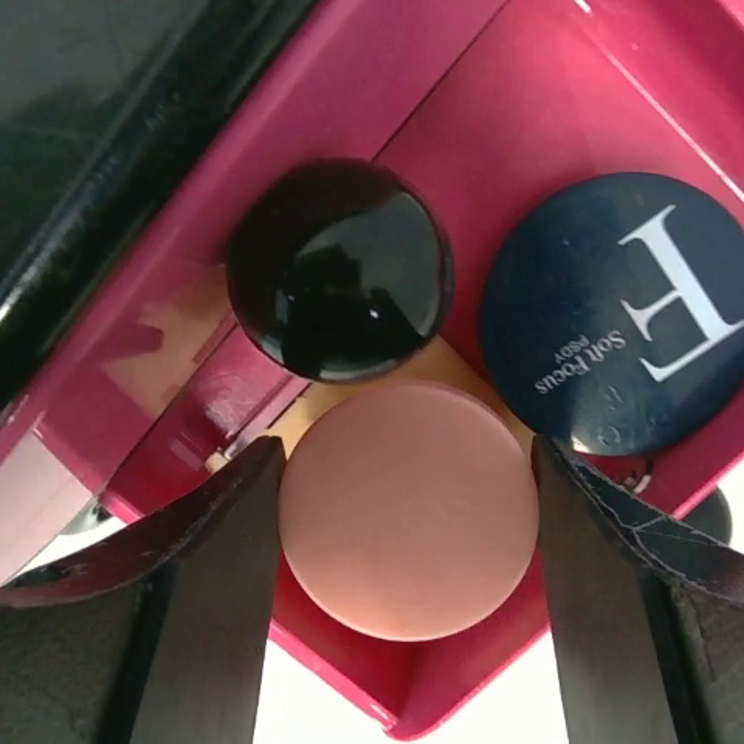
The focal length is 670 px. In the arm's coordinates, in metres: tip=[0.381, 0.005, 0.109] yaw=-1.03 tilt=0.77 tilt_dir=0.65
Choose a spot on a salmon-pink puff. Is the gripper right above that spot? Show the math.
Salmon-pink puff: pixel (408, 535)
Spot straight below the gripper: (407, 449)
Gap right in the image ≈ 0.002 m
Gap up in the image ≈ -0.012 m
Image right, in the arm's axes = (cos(yaw), sin(yaw)) = (cos(-1.03), sin(-1.03)) = (0.515, -0.857)
Image up, in the arm's axes = (-sin(yaw), cos(yaw)) = (0.857, 0.515)
Move = gap right · image right + gap up · image up = 0.002 · (0.515, -0.857) + (-0.012) · (0.857, 0.515) = (-0.009, -0.008) m
Goal = tip + move = (0.381, 0.005) + (-0.009, -0.008) = (0.372, -0.003) m
Length of the move = √((-0.009)² + (-0.008)²) = 0.012 m
Lined up (within 0.02 m)? 0.012 < 0.02, so yes
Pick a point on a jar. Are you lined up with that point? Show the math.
Jar: pixel (338, 290)
Spot straight below the gripper: (407, 449)
Gap right in the image ≈ -0.001 m
Gap up in the image ≈ 0.036 m
Image right, in the arm's axes = (cos(yaw), sin(yaw)) = (cos(-1.03), sin(-1.03)) = (0.515, -0.857)
Image up, in the arm's axes = (-sin(yaw), cos(yaw)) = (0.857, 0.515)
Move = gap right · image right + gap up · image up = -0.001 · (0.515, -0.857) + 0.036 · (0.857, 0.515) = (0.030, 0.019) m
Goal = tip + move = (0.381, 0.005) + (0.030, 0.019) = (0.411, 0.024) m
Length of the move = √(0.030² + 0.019²) = 0.036 m
Lined up (within 0.02 m)? 0.036 ≥ 0.02, so no
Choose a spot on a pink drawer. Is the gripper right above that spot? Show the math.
Pink drawer: pixel (568, 93)
Spot straight below the gripper: (407, 449)
Gap right in the image ≈ 0.036 m
Gap up in the image ≈ 0.081 m
Image right, in the arm's axes = (cos(yaw), sin(yaw)) = (cos(-1.03), sin(-1.03)) = (0.515, -0.857)
Image up, in the arm's axes = (-sin(yaw), cos(yaw)) = (0.857, 0.515)
Move = gap right · image right + gap up · image up = 0.036 · (0.515, -0.857) + 0.081 · (0.857, 0.515) = (0.088, 0.011) m
Goal = tip + move = (0.381, 0.005) + (0.088, 0.011) = (0.469, 0.016) m
Length of the move = √(0.088² + 0.011²) = 0.089 m
Lined up (within 0.02 m)? 0.089 ≥ 0.02, so no
